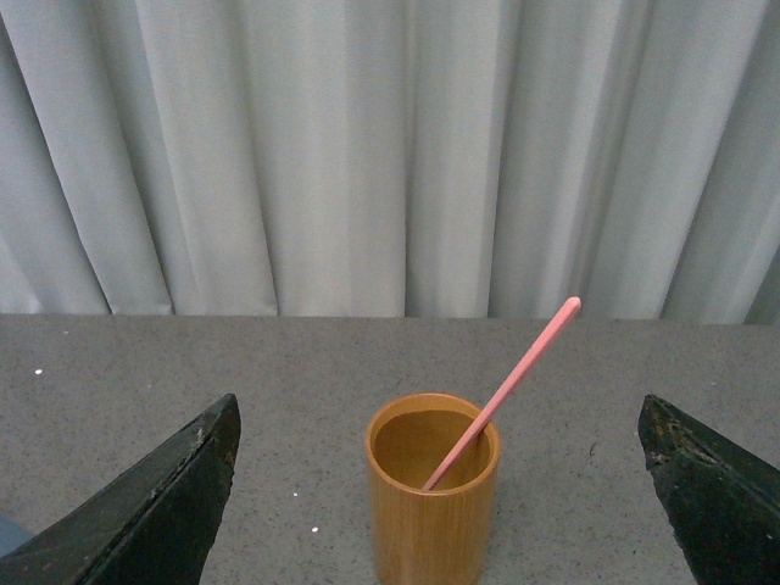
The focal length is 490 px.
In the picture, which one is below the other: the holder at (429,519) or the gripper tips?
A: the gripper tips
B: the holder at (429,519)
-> B
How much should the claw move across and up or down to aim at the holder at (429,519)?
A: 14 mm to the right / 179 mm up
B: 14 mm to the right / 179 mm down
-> B
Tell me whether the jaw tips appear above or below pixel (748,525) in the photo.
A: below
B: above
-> B
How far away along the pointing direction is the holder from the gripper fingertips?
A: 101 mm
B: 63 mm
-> A
